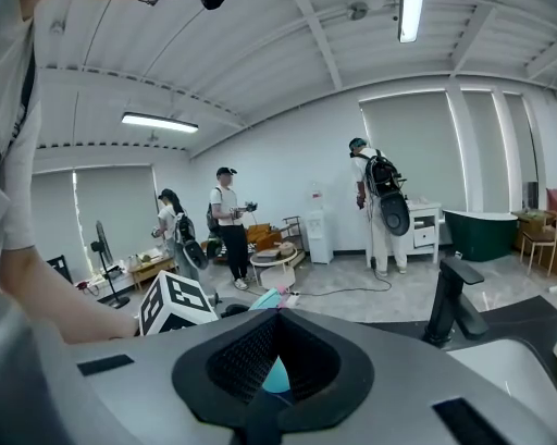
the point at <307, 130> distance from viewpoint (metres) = 2.53
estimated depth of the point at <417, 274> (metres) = 1.59
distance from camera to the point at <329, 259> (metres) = 2.55
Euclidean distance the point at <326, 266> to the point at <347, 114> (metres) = 2.42
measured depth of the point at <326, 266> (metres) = 2.45
